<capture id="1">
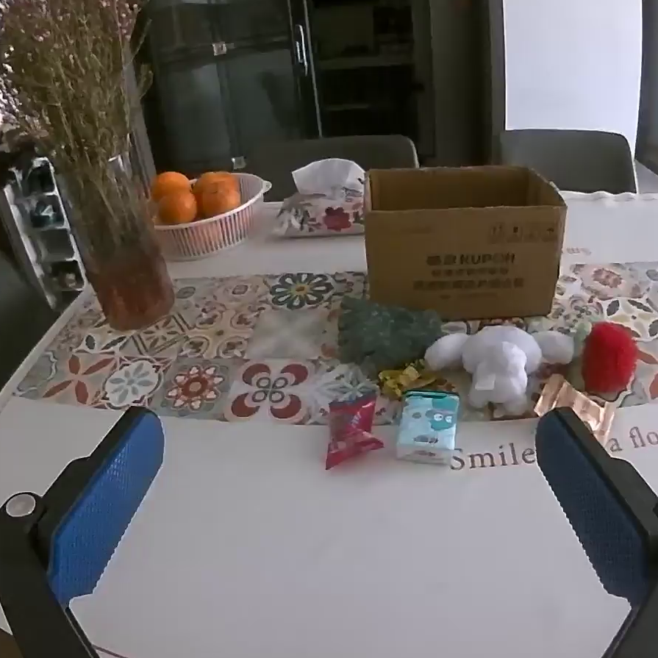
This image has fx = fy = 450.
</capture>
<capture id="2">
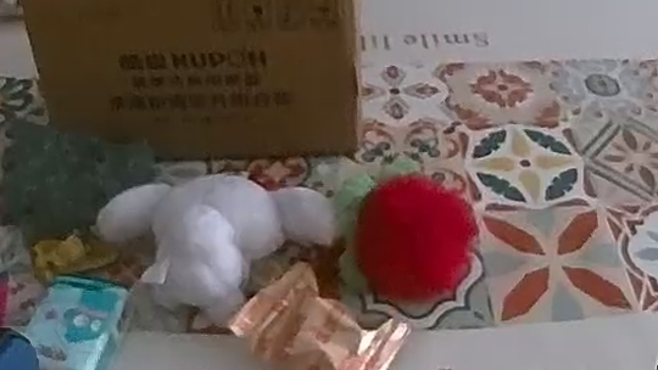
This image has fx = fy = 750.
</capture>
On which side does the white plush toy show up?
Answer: left
